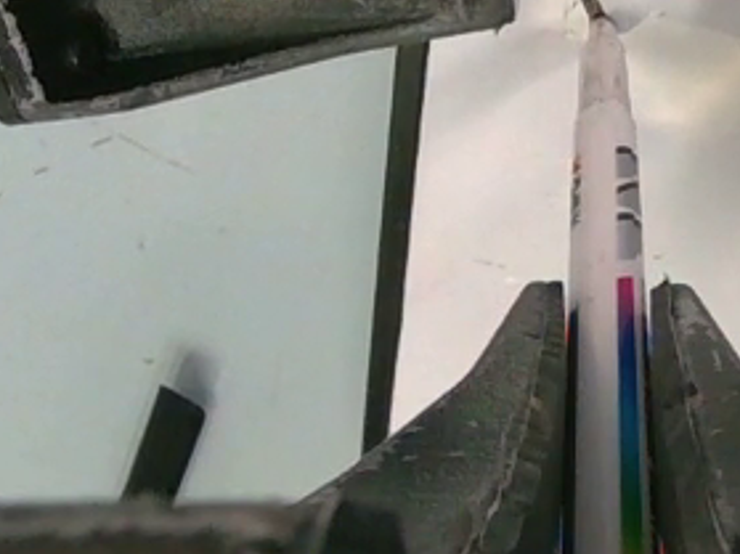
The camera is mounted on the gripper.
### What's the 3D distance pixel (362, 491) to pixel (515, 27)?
13.1 centimeters

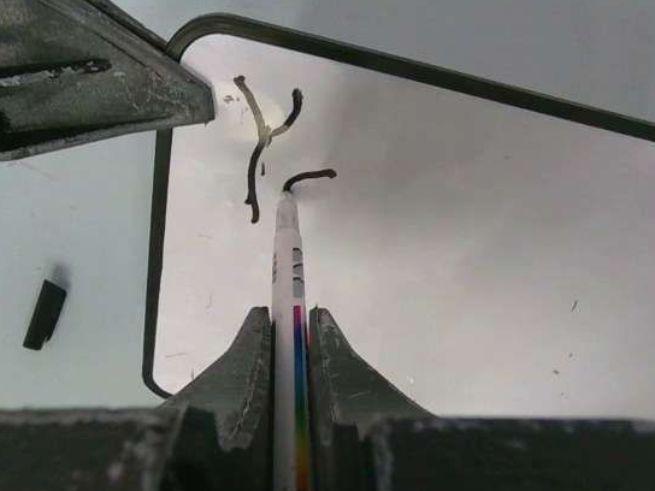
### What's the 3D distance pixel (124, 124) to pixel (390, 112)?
9.1 centimeters

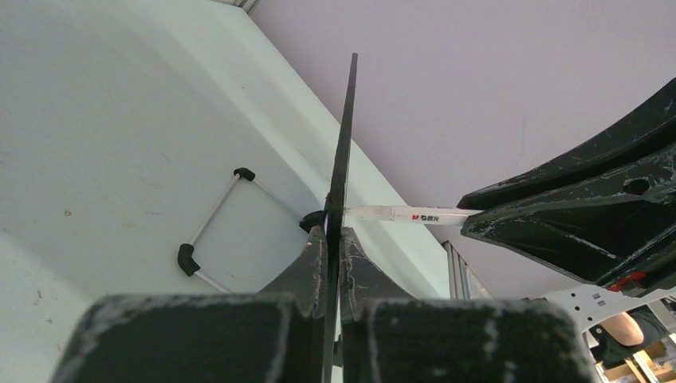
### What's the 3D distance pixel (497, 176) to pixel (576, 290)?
31.9 centimeters

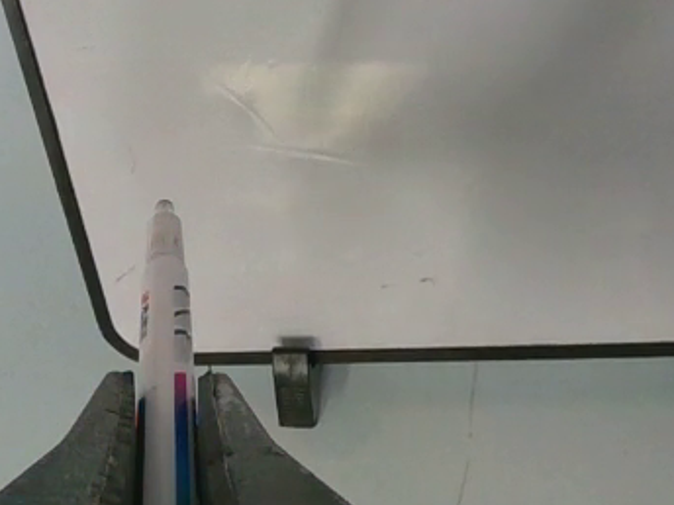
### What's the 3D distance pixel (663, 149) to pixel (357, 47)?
9.2 centimeters

